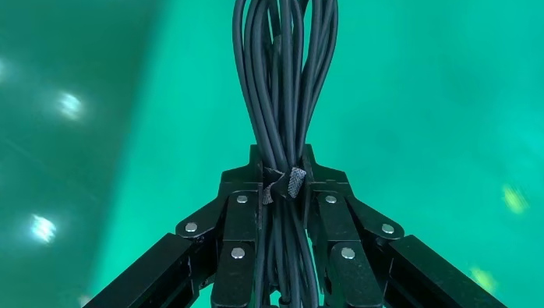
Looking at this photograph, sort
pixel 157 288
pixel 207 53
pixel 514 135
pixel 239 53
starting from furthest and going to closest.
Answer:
pixel 207 53 → pixel 514 135 → pixel 239 53 → pixel 157 288

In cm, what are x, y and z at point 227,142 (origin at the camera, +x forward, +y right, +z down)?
(31.3, -4.1, -1.1)

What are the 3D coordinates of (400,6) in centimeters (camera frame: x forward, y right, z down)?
(24.5, 9.3, -10.7)

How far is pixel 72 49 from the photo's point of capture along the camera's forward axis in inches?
14.56

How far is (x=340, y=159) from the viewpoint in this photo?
0.27m

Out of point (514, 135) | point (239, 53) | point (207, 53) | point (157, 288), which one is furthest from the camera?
point (207, 53)

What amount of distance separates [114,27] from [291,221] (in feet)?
1.04

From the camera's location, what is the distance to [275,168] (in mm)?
145

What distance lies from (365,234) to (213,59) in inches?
9.72

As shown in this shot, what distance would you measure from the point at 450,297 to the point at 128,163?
345mm

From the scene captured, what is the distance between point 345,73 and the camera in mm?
266

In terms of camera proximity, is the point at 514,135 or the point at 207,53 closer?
the point at 514,135

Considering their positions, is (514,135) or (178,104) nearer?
(514,135)

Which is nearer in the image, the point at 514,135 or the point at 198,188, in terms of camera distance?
the point at 514,135

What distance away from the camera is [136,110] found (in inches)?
13.91

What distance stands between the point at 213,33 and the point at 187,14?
0.116 feet

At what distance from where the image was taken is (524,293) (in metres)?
0.23

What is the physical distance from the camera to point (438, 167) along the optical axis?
246 mm

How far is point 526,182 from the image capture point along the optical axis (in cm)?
22.6

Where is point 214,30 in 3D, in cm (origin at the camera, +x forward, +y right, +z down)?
(30.9, -5.3, -11.4)

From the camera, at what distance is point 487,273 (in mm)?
240

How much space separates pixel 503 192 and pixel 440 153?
4.6cm

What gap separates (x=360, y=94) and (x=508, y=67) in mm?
96
